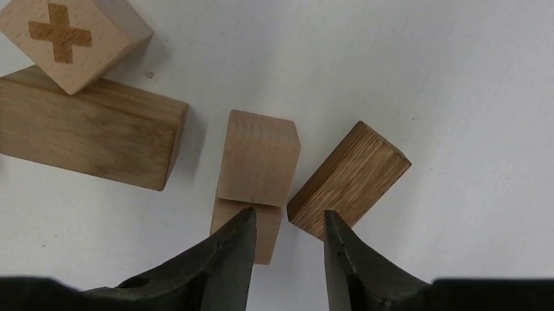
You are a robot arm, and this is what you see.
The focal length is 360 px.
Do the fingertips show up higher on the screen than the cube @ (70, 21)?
No.
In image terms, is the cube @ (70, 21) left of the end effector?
Yes.
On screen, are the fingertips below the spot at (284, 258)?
No.
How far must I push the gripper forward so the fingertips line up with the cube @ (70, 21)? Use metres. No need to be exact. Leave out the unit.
0.03
